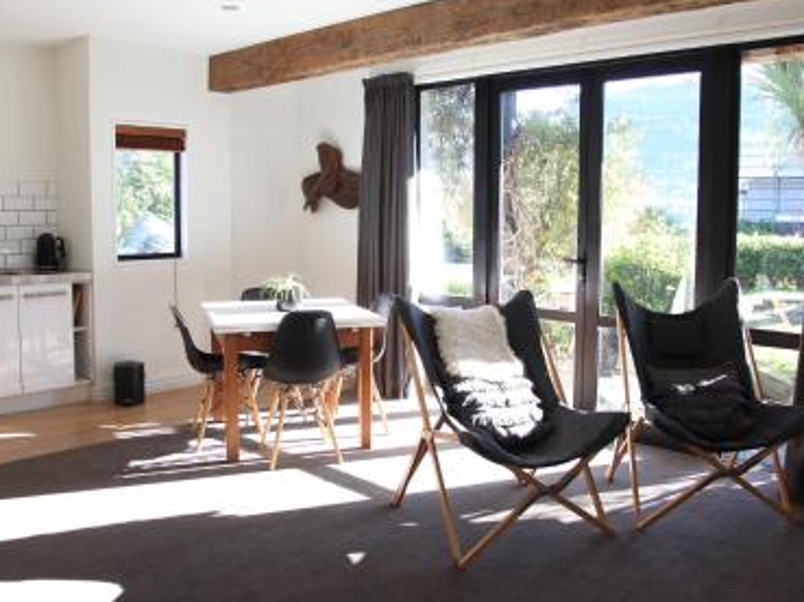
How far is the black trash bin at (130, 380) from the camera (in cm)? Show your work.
Edges: (128, 360), (128, 407)
Real size ≈ 32.4 cm
Size in pixels = 407 − 360 = 47 px
Focal length ≈ 820 px
Depth = focal length × real size / size in pixels = 820 × 32.4 / 47 = 565.3 cm
